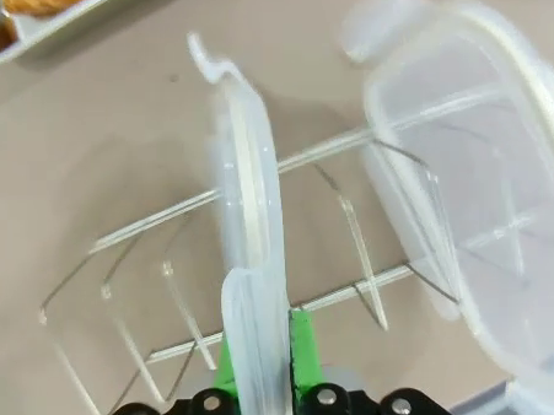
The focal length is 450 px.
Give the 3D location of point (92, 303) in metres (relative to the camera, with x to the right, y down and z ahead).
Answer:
(-0.126, 0.064, 0.282)

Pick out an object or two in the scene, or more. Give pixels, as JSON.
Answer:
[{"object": "wire rack", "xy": [135, 235]}]

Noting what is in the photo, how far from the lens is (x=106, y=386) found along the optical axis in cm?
28.8

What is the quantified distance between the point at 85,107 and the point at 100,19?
0.060 m

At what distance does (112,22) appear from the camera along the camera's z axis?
10.41 inches

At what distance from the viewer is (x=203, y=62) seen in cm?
26.5

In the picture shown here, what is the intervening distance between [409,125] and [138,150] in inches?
6.66

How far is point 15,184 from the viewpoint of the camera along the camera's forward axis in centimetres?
27.7

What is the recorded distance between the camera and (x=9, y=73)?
0.270m

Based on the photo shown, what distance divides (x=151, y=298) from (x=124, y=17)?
0.186m

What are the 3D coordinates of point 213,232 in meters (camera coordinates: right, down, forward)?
(-0.040, 0.015, 0.275)

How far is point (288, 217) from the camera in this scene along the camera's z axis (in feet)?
0.894

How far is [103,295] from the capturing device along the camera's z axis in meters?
0.281

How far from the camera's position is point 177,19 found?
263 mm

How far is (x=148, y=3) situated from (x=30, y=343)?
254 mm
